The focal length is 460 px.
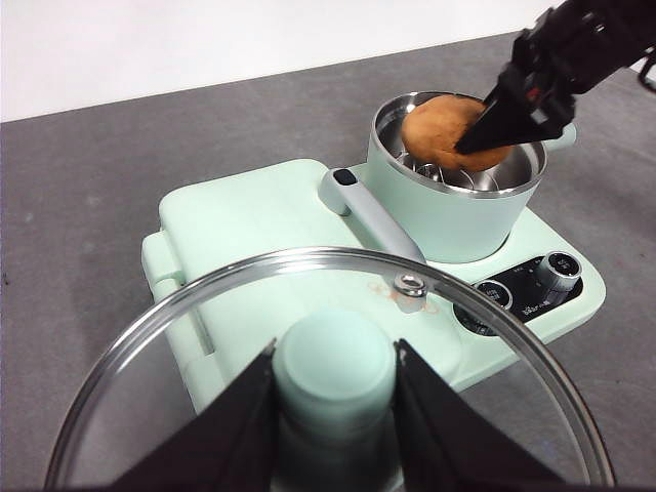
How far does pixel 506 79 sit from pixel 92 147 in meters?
0.48

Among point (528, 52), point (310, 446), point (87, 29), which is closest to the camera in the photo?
point (310, 446)

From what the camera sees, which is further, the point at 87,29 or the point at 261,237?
the point at 87,29

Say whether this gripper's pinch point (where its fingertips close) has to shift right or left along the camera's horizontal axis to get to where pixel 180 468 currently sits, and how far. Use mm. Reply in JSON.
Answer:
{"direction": "left", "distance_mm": 24}

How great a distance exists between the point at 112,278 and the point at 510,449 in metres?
0.45

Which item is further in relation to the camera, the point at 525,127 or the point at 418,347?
the point at 525,127

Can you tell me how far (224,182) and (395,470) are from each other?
0.35m

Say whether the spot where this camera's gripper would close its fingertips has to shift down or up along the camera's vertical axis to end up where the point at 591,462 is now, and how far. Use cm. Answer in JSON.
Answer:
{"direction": "down", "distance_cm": 3.3}

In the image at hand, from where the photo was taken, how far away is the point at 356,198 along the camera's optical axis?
14.75 inches

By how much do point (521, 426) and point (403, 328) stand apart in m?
0.14

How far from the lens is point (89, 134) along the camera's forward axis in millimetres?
595

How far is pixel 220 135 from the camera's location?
620 mm

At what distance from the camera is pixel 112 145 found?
0.58m

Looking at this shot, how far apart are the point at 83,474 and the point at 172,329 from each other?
51mm

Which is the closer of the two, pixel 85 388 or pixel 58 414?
pixel 85 388

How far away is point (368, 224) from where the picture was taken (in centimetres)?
36.1

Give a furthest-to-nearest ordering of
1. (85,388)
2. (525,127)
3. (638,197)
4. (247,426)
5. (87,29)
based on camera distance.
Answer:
(638,197) → (87,29) → (525,127) → (85,388) → (247,426)

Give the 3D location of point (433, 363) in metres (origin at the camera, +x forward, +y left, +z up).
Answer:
(0.319, -0.067, -0.080)

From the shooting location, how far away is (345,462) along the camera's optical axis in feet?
0.35

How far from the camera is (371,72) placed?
2.565 ft

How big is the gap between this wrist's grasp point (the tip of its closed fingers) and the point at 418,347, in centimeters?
21.3

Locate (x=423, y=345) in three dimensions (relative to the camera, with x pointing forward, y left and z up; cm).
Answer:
(32.6, -6.2, -7.0)

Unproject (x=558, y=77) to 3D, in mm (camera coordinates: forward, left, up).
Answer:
(347, -164, 125)

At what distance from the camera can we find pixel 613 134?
0.72 metres

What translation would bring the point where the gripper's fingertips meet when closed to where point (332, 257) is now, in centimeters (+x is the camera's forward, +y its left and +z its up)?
(6.9, 0.2, 2.5)

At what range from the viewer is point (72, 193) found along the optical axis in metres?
0.52

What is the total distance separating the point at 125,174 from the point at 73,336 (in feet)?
0.72
